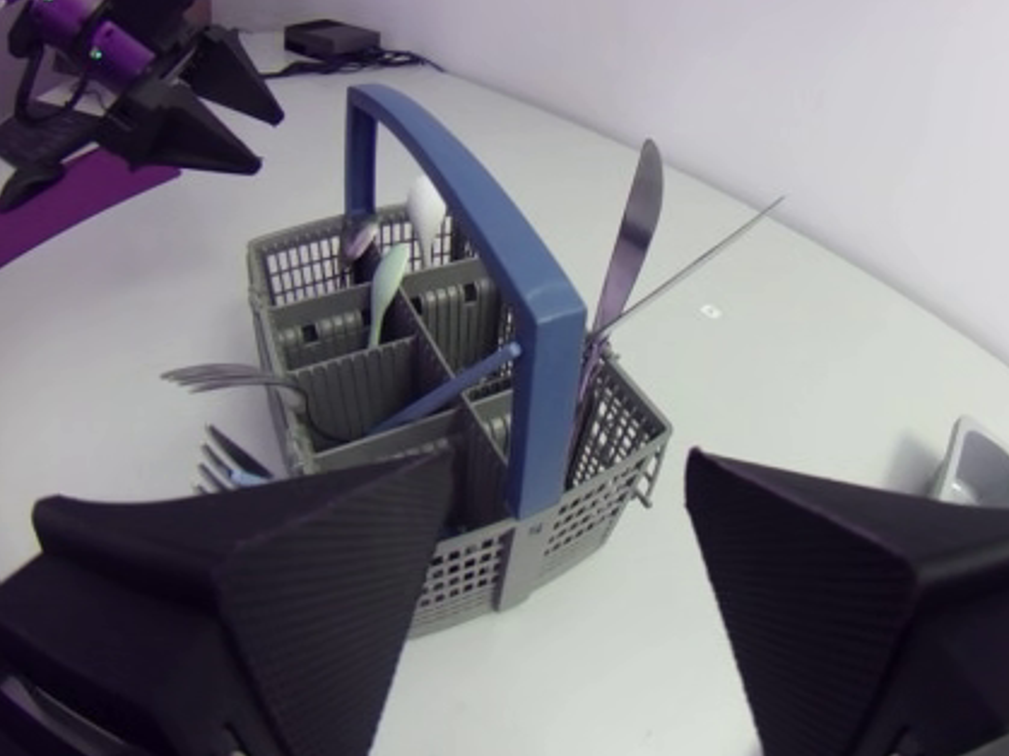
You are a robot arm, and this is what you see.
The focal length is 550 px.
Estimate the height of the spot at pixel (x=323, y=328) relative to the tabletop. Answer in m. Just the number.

0.075

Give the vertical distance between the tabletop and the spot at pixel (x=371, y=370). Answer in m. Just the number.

0.073

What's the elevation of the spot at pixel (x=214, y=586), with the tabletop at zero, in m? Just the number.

0.247

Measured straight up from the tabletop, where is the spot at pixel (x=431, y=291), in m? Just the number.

0.094

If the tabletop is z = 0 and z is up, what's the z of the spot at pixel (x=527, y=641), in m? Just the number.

0.000

